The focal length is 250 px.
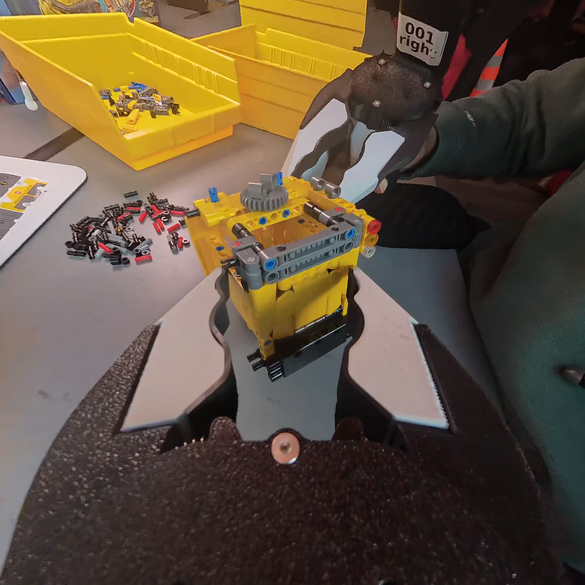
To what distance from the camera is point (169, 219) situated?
12.11 inches

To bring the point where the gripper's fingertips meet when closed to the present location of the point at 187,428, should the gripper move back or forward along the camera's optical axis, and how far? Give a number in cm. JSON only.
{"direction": "back", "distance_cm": 9.1}

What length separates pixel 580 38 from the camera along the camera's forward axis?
2375 millimetres

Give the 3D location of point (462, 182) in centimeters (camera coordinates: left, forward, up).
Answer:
(-132.7, 192.1, 86.2)

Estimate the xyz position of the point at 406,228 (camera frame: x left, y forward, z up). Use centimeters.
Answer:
(-14.9, 31.9, 8.4)

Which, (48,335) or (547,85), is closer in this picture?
(48,335)

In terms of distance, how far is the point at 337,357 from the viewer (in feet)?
0.753

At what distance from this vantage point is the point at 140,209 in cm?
30.5

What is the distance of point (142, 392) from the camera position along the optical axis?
67mm

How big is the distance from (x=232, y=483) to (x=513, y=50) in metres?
4.197

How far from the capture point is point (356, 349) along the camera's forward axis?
0.081 meters

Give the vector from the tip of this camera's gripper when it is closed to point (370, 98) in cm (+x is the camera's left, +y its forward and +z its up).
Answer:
(-6.3, 4.7, 14.4)

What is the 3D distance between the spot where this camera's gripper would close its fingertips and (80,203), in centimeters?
31.9

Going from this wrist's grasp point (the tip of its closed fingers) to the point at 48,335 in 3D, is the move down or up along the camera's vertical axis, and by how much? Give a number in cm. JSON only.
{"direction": "down", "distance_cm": 5.1}

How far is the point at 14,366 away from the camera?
19.4cm

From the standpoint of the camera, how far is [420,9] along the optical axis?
0.164 metres

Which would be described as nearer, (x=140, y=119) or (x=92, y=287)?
(x=92, y=287)

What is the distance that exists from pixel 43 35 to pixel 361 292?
64.3cm

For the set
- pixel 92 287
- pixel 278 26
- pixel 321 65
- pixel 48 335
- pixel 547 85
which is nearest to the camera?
pixel 48 335

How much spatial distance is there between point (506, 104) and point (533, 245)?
19.4 centimetres

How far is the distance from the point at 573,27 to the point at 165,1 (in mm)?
3895

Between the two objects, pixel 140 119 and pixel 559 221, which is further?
pixel 140 119

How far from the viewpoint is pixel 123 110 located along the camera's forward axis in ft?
1.393

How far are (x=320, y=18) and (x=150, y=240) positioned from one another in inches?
25.42

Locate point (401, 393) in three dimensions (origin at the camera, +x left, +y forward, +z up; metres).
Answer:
(-0.030, 0.068, -0.028)

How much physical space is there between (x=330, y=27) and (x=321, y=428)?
2.596 ft

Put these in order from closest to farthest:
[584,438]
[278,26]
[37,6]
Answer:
1. [584,438]
2. [37,6]
3. [278,26]
